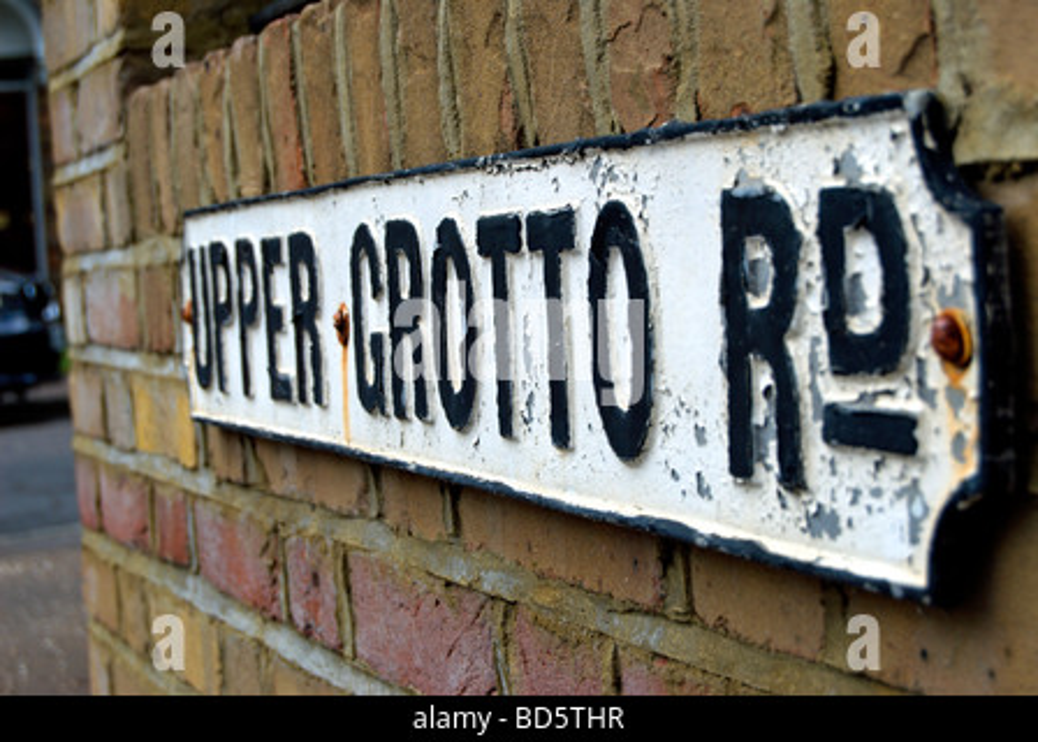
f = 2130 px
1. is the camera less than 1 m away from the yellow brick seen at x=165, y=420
No
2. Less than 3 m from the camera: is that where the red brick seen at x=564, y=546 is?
Yes
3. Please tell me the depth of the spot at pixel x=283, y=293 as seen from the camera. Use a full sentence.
Along the camera's viewing axis, the spot at pixel x=283, y=293 is 1.54 m out.
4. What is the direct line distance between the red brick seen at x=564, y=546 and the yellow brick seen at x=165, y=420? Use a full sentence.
Measured point to point, the red brick seen at x=564, y=546 and the yellow brick seen at x=165, y=420 are 0.76 m apart.
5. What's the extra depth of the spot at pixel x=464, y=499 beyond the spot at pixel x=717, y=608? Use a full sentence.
Along the optical axis, the spot at pixel x=464, y=499 is offset behind the spot at pixel x=717, y=608 by 0.23 m.
